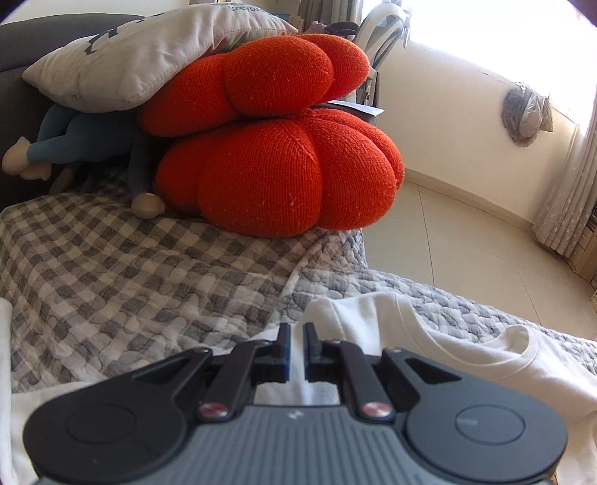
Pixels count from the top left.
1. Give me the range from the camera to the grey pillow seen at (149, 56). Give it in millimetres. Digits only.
205
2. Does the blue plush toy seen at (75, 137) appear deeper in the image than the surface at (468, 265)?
Nope.
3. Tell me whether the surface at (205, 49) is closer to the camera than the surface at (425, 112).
Yep.
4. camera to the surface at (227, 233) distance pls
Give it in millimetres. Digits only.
299
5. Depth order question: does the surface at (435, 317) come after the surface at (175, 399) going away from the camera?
Yep.
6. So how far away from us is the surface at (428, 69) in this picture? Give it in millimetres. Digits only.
1436
